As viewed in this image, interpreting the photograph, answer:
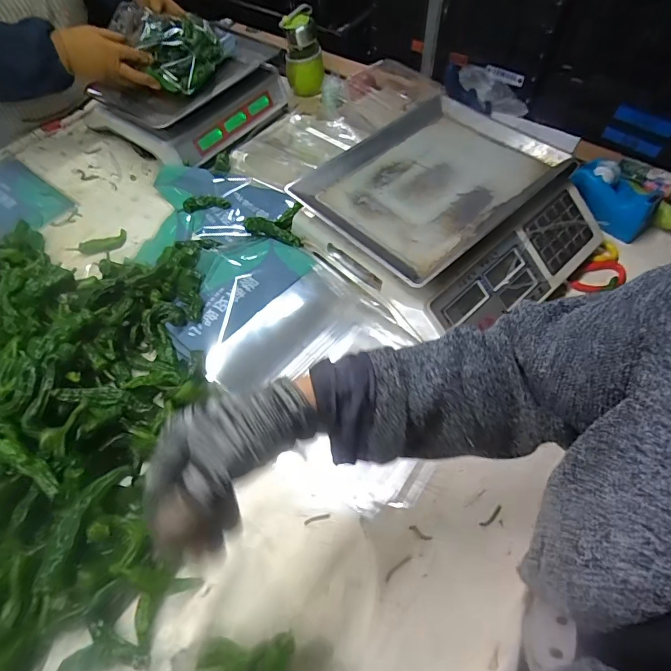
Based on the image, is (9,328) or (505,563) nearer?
(505,563)

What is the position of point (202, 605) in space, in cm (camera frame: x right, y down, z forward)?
(-13.9, 28.0, 44.0)

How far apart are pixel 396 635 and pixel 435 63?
0.903 metres

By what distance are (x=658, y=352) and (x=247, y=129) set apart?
0.834 metres

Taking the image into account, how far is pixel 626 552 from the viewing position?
0.186 metres

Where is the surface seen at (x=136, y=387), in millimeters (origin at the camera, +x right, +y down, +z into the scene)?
(-255, 67, 544)

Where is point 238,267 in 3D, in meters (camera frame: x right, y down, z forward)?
(-0.143, -0.101, 0.624)

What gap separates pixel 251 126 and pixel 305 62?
173 mm

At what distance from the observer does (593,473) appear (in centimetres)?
25.3

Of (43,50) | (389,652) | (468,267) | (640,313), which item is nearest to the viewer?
(640,313)

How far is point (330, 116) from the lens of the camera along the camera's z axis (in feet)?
2.935

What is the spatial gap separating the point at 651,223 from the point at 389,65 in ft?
1.831

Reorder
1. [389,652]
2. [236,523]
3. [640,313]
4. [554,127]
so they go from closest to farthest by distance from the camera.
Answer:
1. [640,313]
2. [236,523]
3. [389,652]
4. [554,127]

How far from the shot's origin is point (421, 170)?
0.639m

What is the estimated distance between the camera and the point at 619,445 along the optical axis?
0.213 meters

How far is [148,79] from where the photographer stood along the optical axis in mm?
739

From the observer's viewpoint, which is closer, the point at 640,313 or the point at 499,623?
the point at 640,313

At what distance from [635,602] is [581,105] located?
0.866 m

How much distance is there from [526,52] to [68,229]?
2.958 ft

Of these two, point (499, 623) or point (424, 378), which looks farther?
point (499, 623)

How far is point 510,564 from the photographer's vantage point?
45.5 cm

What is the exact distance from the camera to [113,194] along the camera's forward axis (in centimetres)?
79.4

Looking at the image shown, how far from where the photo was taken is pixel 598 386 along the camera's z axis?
0.874 feet
